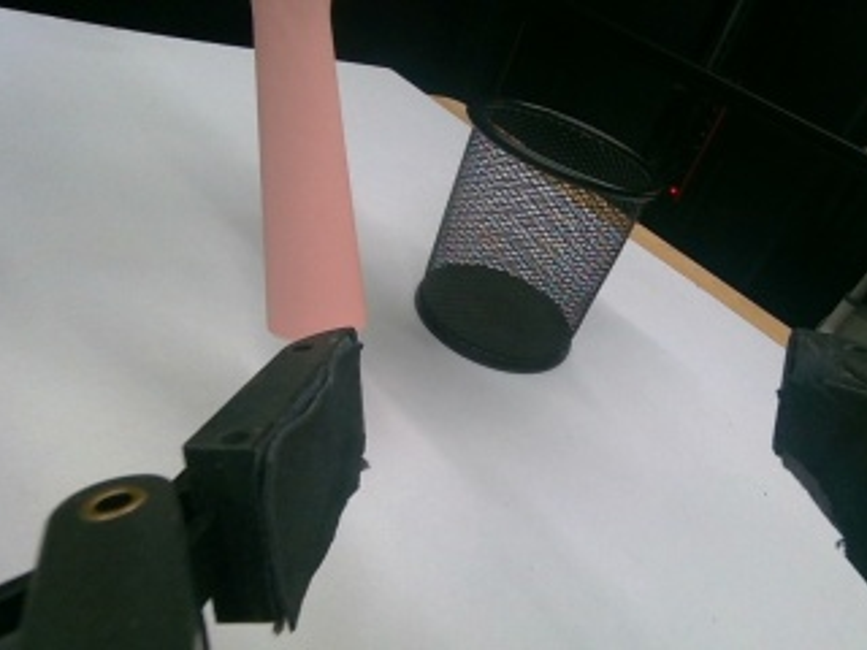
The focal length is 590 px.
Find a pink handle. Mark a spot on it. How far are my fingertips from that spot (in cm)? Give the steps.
Where the fingertips would meet: pixel (565, 359), depth ≈ 11.2 cm
Pink handle: pixel (315, 285), depth ≈ 17.6 cm
Forward = object depth - fingertip depth = 17.6 - 11.2 = 6.4 cm
Right of the fingertips ≈ -6.9 cm
Down from the fingertips ≈ -1.8 cm
Total distance = √(forward² + right² + down²) = √(6.4² + (-6.9)² + (-1.8)²) = 9.6 cm
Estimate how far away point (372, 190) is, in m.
0.373
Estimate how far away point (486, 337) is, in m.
0.266
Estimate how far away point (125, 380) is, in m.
0.193
